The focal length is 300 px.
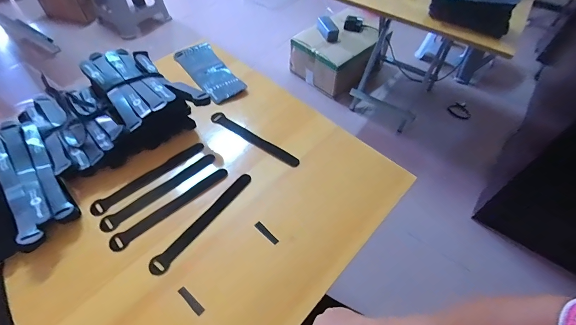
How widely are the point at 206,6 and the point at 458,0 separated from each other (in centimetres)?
188.9

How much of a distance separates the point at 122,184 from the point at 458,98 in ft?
4.73

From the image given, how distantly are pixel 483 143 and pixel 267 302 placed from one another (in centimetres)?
126.8

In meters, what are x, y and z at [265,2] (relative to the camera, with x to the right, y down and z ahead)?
(-0.139, -0.976, 1.858)

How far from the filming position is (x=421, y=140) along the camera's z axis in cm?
130.6

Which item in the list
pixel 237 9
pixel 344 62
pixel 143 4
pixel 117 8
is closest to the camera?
pixel 344 62

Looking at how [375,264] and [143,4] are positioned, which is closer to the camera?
[375,264]

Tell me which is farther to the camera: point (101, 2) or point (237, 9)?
point (237, 9)

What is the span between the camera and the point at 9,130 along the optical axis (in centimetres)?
47.5

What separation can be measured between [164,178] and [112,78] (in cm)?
20.7

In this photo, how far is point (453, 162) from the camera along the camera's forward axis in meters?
1.28

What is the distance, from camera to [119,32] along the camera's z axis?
5.609ft

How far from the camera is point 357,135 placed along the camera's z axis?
1.44 metres

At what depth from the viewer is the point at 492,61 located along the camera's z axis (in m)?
1.62

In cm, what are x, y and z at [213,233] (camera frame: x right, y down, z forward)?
(-10.9, 10.3, 44.7)

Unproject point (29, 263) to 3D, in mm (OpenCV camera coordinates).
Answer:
(-353, 137, 415)

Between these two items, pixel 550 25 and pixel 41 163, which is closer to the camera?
pixel 41 163

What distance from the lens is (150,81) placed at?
1.749 feet

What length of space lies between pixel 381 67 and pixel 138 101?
128.5 cm

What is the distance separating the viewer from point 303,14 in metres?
1.84

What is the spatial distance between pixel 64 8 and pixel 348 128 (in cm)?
164.9

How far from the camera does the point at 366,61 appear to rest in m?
1.25

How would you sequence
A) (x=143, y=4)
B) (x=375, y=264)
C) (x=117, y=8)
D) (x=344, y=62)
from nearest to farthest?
(x=375, y=264) → (x=344, y=62) → (x=117, y=8) → (x=143, y=4)
